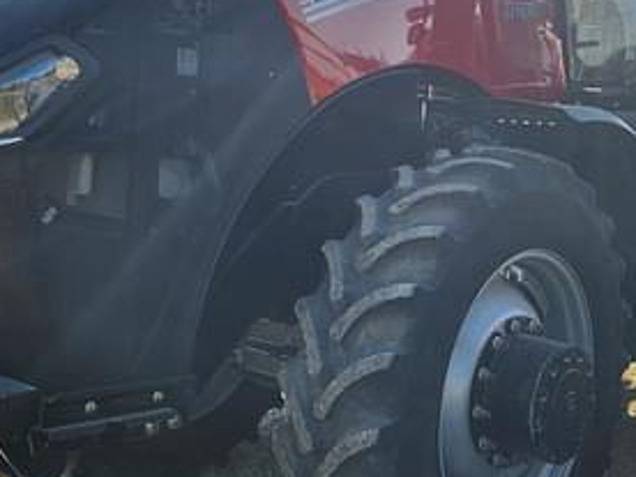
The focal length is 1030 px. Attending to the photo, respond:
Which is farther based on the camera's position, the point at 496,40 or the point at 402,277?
the point at 496,40

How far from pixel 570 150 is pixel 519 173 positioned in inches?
22.5

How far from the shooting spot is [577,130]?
2.94 metres

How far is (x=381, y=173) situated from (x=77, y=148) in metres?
0.89

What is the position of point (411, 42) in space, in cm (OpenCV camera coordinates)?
(27, -56, 290)

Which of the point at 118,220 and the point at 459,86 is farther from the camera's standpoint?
the point at 459,86

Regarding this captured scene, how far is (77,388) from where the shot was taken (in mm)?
2527

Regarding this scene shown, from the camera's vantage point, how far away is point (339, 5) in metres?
2.71

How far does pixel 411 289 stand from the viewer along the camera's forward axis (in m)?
2.32

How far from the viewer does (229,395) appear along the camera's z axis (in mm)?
2987

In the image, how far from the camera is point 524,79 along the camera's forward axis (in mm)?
3250

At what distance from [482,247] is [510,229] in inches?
4.5

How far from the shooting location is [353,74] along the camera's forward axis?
2753mm

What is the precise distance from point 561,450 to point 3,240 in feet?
4.76

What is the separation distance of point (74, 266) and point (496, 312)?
107cm

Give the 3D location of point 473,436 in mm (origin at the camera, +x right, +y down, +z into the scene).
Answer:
(402, 506, 2673)

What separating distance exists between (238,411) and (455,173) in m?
1.23

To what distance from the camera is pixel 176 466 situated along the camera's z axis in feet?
11.2

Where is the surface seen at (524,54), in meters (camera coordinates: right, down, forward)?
(0.67, -0.60, 3.24)

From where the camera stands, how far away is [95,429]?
2.46m
